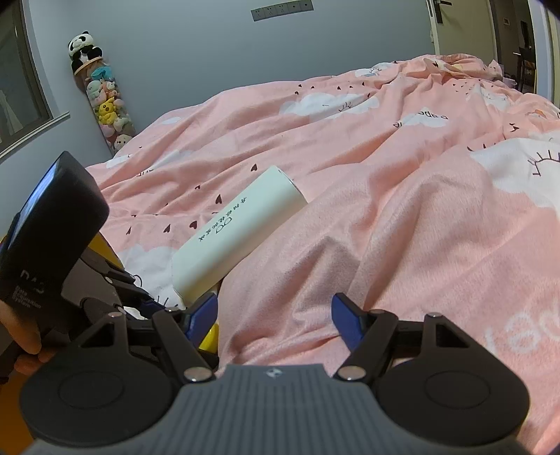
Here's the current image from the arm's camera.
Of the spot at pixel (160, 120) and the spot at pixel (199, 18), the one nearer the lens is the spot at pixel (160, 120).
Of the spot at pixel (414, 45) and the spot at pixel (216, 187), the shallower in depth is the spot at pixel (216, 187).
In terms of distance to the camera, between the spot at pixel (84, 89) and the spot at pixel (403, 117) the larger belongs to the spot at pixel (84, 89).
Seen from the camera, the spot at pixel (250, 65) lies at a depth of 157 centimetres.
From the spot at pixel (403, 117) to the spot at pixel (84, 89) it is 227 centimetres.
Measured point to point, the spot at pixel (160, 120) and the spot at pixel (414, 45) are 182 centimetres apart.
